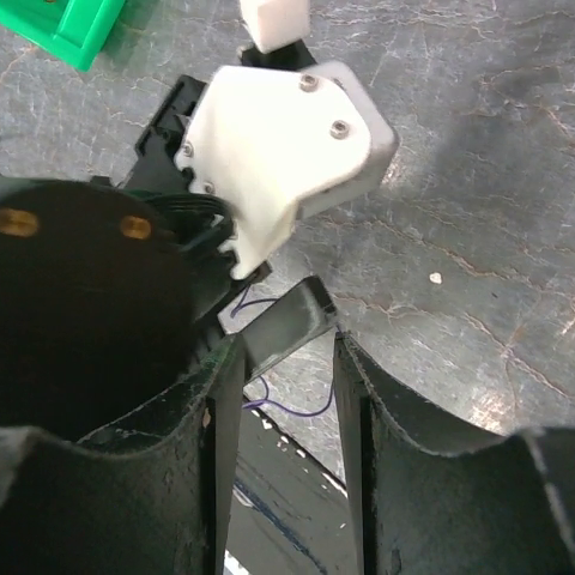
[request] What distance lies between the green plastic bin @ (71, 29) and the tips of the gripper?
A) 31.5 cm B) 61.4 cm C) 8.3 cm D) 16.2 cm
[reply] A
